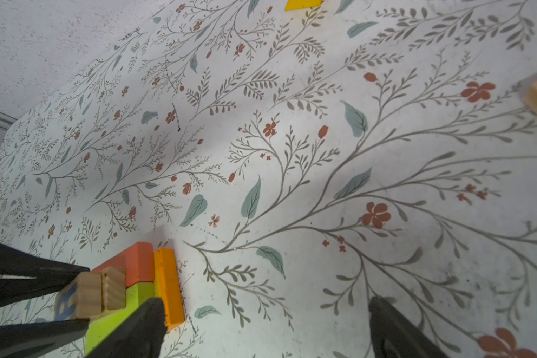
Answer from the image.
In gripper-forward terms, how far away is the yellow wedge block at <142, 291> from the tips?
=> 6.2cm in the pointing direction.
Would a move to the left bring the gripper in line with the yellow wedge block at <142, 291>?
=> yes
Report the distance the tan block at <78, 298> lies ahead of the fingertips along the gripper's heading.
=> Estimated 4.4cm.
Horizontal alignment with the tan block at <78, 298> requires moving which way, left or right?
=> It's left for the tan block at <78, 298>.
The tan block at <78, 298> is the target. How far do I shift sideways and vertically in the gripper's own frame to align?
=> It's 12.2cm left and 4.8cm down.
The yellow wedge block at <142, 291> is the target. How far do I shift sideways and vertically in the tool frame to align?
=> Move 9.3cm left and 6.3cm down.
